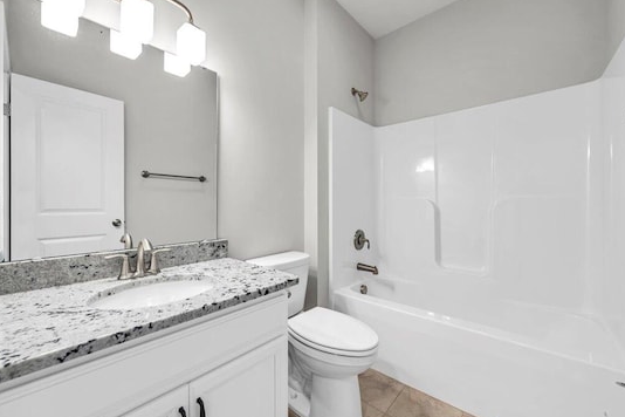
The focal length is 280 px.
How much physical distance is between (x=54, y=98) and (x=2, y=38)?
0.69 feet

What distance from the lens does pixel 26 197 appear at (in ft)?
2.92

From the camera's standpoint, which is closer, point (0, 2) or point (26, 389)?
point (26, 389)

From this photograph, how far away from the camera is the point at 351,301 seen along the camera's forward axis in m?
1.92

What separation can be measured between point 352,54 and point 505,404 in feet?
8.02

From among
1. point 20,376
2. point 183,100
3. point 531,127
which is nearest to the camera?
point 20,376

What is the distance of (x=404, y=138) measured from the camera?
2.40 metres

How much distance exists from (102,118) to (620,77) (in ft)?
7.50

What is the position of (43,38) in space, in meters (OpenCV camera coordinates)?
(-0.94, -0.59, 0.91)

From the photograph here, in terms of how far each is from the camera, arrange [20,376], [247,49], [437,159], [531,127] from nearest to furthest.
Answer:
[20,376], [247,49], [531,127], [437,159]

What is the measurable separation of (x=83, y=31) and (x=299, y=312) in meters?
1.68

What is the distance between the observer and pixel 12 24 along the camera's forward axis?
859mm

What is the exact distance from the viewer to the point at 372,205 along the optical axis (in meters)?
2.51

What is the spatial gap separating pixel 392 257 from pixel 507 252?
0.79m

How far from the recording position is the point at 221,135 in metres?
1.48

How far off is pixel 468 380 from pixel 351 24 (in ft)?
8.40

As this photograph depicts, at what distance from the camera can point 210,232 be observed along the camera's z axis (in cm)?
141

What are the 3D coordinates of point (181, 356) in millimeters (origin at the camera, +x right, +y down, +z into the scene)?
(-363, 409, 754)

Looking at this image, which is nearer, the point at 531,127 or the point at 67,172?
the point at 67,172

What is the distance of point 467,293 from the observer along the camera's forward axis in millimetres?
2113

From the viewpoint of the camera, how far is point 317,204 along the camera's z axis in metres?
1.92

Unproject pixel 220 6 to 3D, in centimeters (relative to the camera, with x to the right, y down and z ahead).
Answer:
(-49, -107, 145)
